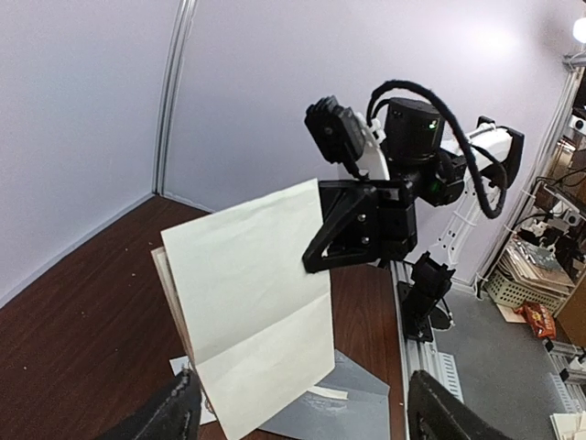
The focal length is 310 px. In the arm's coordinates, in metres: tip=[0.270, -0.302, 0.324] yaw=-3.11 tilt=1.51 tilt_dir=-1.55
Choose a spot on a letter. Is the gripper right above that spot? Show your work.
Letter: at (247, 302)
Spot straight below the gripper: below the picture
Gap right in the picture ≈ -0.025 m
Gap up in the picture ≈ 0.086 m
Picture right, in the arm's axes = (cos(yaw), sin(yaw)) = (cos(-3.11), sin(-3.11)) = (-1.000, -0.032)
Picture up, in the arm's axes = (-sin(yaw), cos(yaw)) = (0.032, -1.000)
Move = gap right × picture right + gap up × picture up = -0.025 × (-1.000, -0.032) + 0.086 × (0.032, -1.000) = (0.028, -0.085) m
New position = tip + move = (0.270, -0.302) + (0.028, -0.085) = (0.298, -0.387) m
Length of the move = √(0.028² + (-0.085)²) = 0.089 m
Lined up (within 0.02 m)? 0.089 ≥ 0.02, so no
